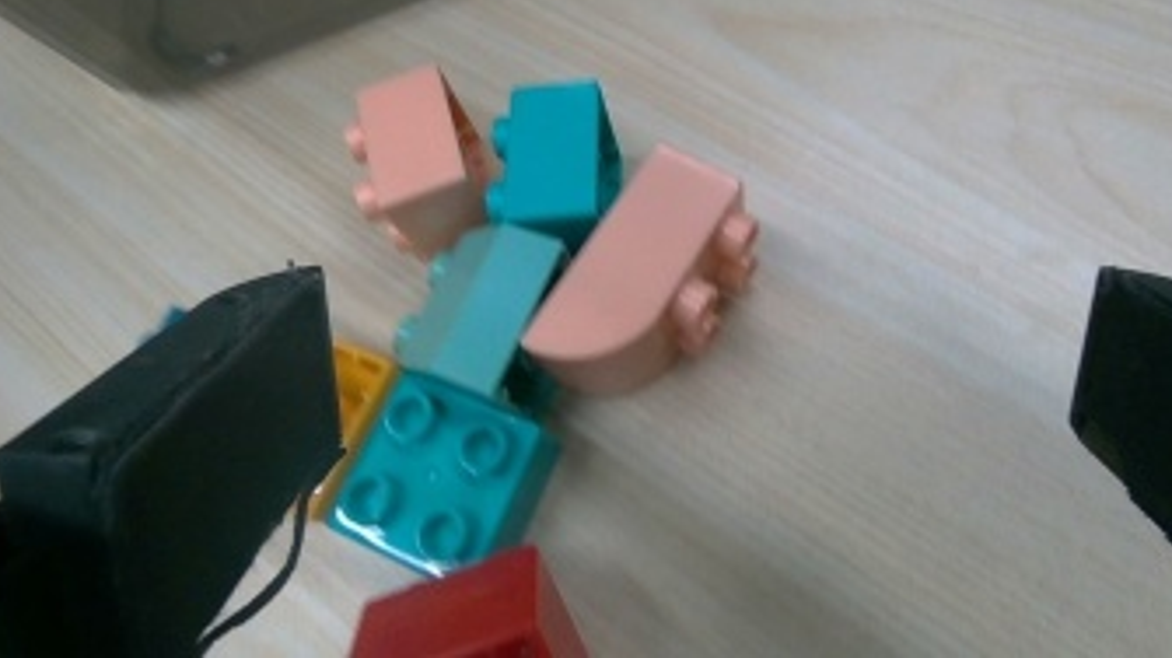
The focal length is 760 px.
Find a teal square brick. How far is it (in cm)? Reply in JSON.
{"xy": [449, 477], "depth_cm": 14.0}
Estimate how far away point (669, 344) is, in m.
0.15
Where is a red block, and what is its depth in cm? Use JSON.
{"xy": [491, 614], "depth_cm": 11.8}
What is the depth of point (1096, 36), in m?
0.18
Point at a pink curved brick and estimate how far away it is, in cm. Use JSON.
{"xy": [627, 313], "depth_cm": 13.6}
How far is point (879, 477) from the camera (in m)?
0.15
